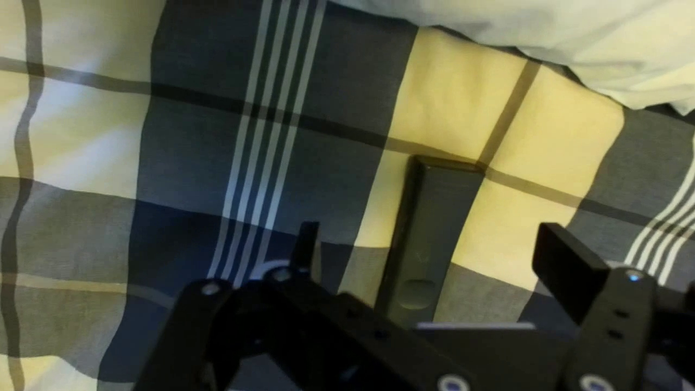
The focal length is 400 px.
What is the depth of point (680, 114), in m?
0.278
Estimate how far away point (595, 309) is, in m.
0.093
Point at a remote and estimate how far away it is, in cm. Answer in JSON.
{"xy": [434, 216], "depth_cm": 28.4}
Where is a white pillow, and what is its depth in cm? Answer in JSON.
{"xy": [597, 49], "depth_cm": 21.9}
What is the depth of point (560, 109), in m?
0.272
